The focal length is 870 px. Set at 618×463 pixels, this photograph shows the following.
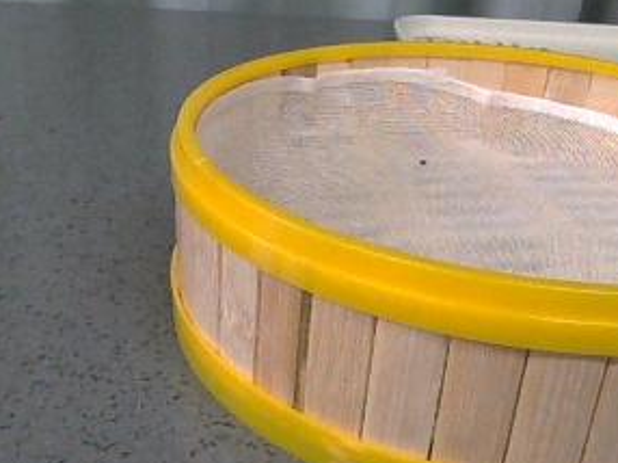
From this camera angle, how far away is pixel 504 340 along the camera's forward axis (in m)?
0.184

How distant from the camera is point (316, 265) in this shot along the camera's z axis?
0.198 m

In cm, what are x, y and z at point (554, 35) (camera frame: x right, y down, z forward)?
(19.3, -15.2, 71.1)

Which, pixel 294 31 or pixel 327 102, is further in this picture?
pixel 294 31

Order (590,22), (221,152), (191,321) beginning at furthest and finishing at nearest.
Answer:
(590,22) > (221,152) > (191,321)

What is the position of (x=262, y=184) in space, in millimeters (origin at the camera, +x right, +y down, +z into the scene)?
(-16, -15, 302)

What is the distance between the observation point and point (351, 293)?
19.4 centimetres

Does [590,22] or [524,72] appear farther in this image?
[590,22]

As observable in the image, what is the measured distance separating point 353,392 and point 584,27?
60.0 cm

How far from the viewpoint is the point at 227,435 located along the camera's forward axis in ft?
0.751

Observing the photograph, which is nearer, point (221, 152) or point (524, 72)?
point (221, 152)

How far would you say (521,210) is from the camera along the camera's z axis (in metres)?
0.310

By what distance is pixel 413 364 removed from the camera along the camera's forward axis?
195 mm

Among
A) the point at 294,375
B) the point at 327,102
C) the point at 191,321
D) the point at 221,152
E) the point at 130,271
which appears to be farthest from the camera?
the point at 327,102

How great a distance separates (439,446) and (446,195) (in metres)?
0.134

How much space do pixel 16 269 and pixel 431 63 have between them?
187 millimetres

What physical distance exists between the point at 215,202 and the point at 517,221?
125mm

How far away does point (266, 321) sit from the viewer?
0.215m

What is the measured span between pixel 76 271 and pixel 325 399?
0.447 ft

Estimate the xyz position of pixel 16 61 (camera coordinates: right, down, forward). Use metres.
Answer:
(-0.196, -0.112, 0.583)

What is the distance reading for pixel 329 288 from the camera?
197mm

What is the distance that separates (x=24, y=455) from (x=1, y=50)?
1.485 feet

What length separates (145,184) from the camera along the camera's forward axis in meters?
0.391
